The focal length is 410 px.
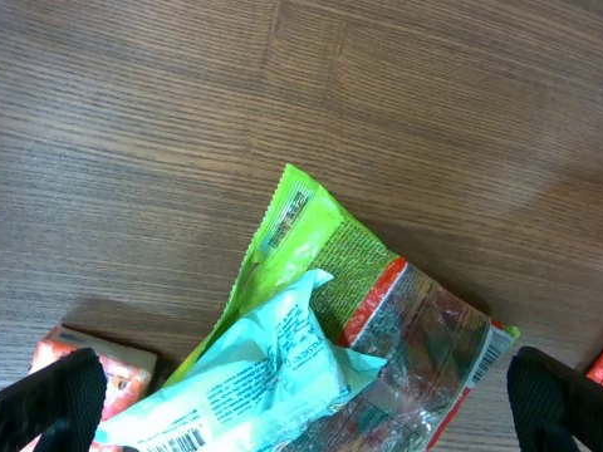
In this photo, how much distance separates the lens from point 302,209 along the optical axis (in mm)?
211

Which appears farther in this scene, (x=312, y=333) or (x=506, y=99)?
(x=506, y=99)

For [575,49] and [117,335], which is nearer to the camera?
[117,335]

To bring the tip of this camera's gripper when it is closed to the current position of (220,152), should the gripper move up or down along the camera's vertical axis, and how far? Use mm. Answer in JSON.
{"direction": "up", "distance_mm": 72}

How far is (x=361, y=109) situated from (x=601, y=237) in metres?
0.189

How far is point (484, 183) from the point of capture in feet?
0.809

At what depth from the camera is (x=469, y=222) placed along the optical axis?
0.247 meters

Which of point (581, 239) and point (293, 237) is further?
point (581, 239)

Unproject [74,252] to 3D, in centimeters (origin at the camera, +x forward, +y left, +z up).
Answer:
(20.4, 11.3, -1.4)

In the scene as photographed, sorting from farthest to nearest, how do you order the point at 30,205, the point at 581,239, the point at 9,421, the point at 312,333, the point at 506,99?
the point at 581,239, the point at 506,99, the point at 30,205, the point at 312,333, the point at 9,421

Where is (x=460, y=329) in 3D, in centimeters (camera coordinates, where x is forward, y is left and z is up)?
(22.4, -8.8, -5.7)

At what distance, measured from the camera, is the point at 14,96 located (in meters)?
0.192

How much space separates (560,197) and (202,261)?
0.227 meters

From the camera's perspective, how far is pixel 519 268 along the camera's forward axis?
25.8 cm

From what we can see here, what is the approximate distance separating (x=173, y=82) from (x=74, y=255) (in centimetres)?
10.0

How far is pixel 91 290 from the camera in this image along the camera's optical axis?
0.208 metres

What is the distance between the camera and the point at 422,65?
0.231m

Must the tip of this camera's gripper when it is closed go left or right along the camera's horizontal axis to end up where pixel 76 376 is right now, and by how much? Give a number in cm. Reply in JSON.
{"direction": "left", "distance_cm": 4.8}

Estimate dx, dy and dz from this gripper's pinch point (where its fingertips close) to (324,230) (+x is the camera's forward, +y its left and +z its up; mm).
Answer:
(117, -11, 32)

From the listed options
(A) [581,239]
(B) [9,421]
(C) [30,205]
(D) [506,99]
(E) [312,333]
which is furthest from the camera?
(A) [581,239]

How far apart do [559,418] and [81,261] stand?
20.6 centimetres

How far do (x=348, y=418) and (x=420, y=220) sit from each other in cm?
11.9

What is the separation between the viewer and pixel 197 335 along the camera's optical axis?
221mm

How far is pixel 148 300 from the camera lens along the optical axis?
0.702ft

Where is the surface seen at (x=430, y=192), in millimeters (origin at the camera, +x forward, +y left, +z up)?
(240, -76, 20)

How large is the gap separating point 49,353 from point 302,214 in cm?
13.2

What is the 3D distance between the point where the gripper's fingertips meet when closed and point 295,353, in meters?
0.083
